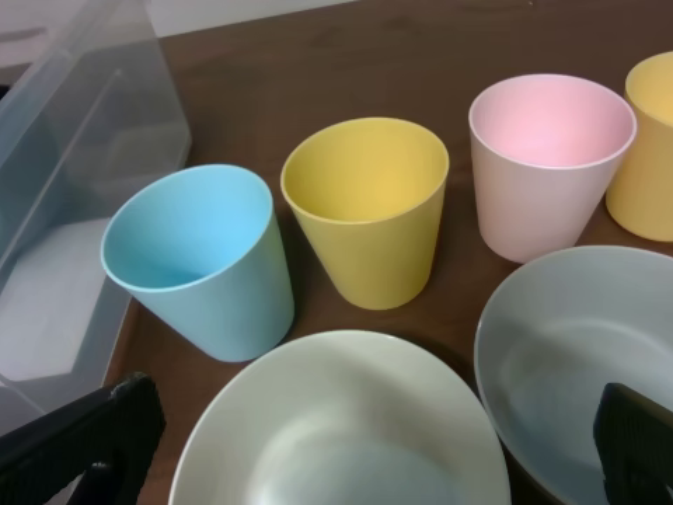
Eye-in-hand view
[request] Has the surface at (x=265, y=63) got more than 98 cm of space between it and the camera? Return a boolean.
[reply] False
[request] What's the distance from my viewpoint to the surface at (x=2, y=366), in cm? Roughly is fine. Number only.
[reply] 19
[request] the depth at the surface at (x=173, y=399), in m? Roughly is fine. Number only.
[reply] 0.24
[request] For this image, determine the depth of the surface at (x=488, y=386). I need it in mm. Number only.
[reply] 192
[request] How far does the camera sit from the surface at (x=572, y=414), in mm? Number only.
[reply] 198
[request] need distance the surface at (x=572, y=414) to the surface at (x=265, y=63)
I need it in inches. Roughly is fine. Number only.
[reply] 17
